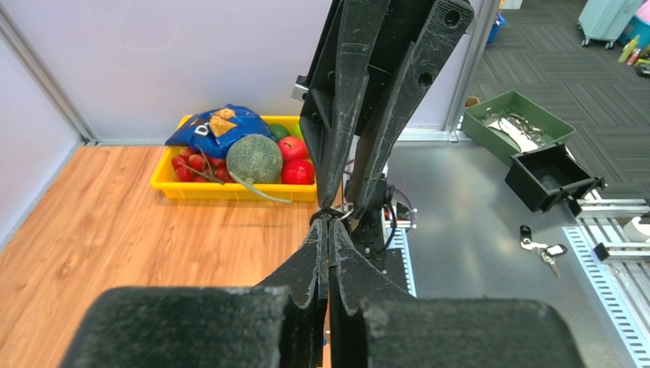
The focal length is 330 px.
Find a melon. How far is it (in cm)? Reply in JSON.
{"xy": [255, 157], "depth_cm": 68.5}
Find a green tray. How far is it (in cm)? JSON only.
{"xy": [521, 126], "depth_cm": 90.9}
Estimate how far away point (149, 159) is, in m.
0.849
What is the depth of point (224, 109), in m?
0.784
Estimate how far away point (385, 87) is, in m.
0.193
